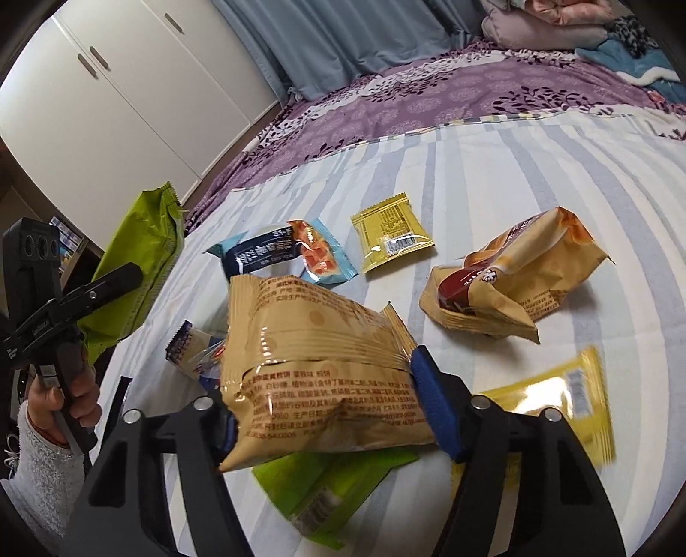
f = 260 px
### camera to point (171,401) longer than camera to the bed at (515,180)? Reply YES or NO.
YES

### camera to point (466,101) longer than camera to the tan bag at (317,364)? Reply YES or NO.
YES

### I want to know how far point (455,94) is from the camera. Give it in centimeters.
50.2 centimeters

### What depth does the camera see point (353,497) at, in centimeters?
9.2 centimeters

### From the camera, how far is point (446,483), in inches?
3.4 inches

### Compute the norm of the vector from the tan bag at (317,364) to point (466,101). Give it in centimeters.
65.7 centimeters

